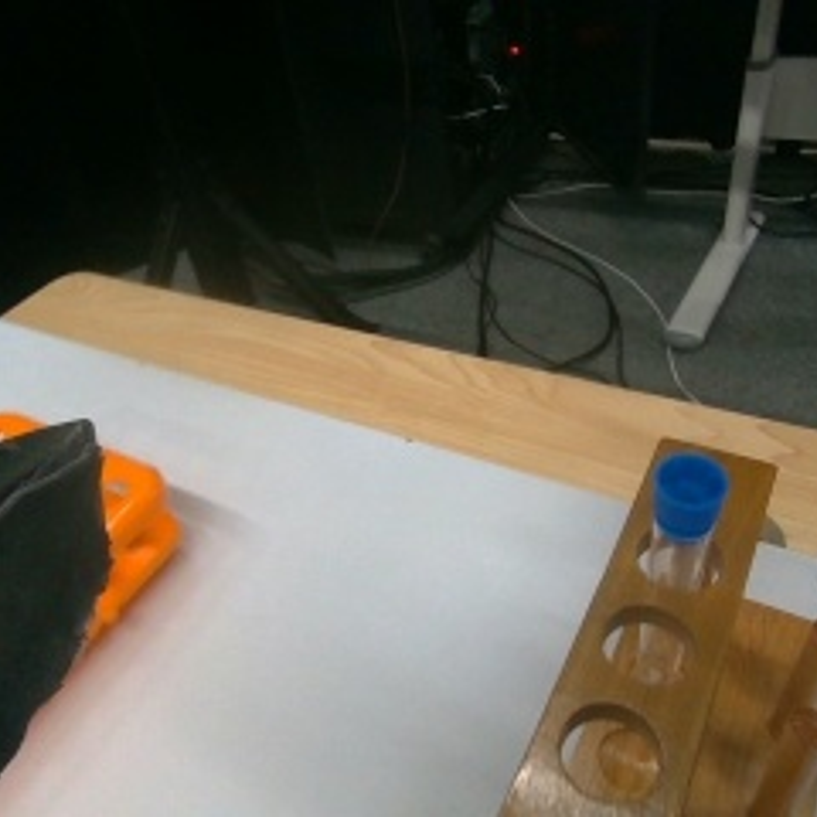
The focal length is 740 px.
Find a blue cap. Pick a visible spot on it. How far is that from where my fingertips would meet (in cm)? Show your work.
Where the fingertips would meet: at (445, 450), depth ≈ 11.2 cm
Blue cap: at (692, 478), depth ≈ 17.7 cm
Forward = object depth - fingertip depth = 17.7 - 11.2 = 6.5 cm
Right of the fingertips ≈ 6.5 cm
Down from the fingertips ≈ 1.1 cm
Total distance = √(forward² + right² + down²) = √(6.5² + 6.5² + 1.1²) = 9.3 cm
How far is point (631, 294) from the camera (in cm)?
155.0
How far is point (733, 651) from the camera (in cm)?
25.3
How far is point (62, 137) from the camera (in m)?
1.365
